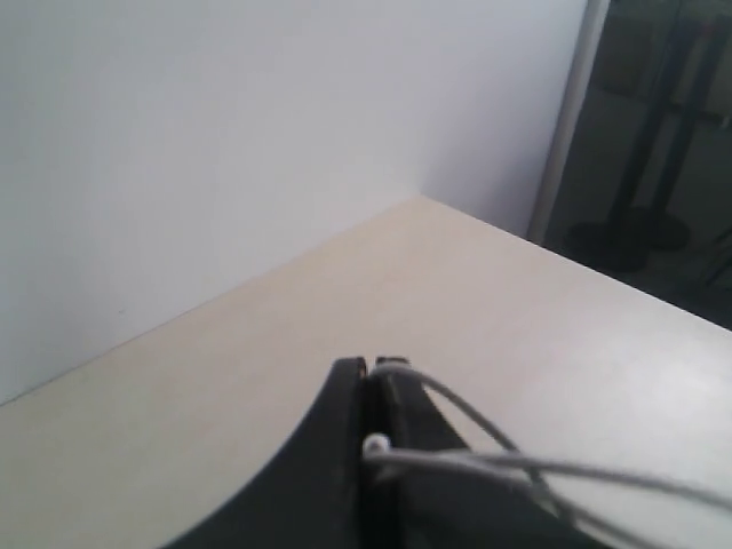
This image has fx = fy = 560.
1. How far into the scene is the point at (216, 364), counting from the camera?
The camera is 61.0 cm from the point at (216, 364).
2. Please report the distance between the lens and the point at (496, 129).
About 110.1 cm from the camera.
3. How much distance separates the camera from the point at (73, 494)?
Close to 47.5 cm.
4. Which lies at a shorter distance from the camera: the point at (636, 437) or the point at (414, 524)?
The point at (414, 524) is nearer.
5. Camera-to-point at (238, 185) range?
That's 65.3 cm.
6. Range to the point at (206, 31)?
Looks like 54.1 cm.
